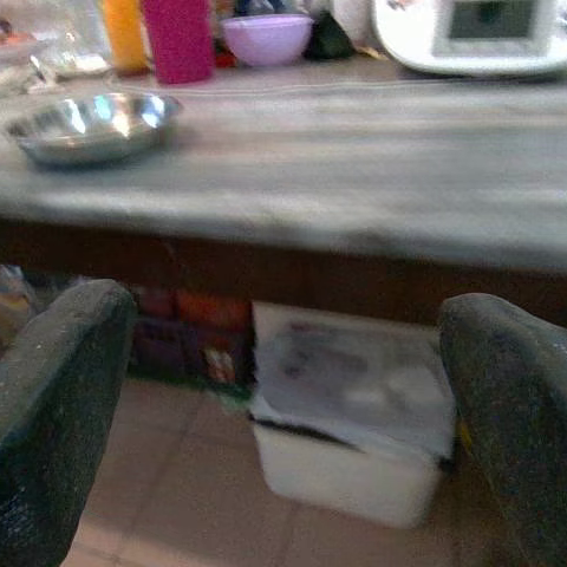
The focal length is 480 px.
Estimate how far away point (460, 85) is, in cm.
56.8
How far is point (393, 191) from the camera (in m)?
0.317
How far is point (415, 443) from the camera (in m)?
0.695
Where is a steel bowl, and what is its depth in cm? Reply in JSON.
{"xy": [91, 125], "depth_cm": 47.8}
